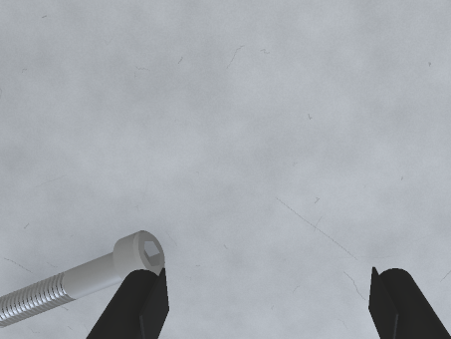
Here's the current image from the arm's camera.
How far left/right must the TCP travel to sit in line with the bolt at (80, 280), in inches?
4.5 inches to the left.
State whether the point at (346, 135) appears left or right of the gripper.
Looks like right.
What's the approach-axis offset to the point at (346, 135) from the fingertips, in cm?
I'd say 11.7 centimetres.
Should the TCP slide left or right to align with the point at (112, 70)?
Left, I think.
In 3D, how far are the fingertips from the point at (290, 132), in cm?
The gap is 12.2 centimetres.
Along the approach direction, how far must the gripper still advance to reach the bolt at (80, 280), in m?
Estimated 0.102 metres.
